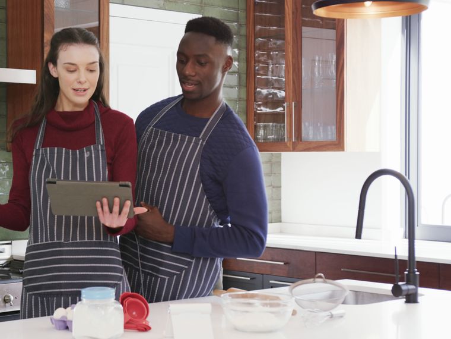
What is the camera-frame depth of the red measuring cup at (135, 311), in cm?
184.3
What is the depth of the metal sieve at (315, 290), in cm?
195.5
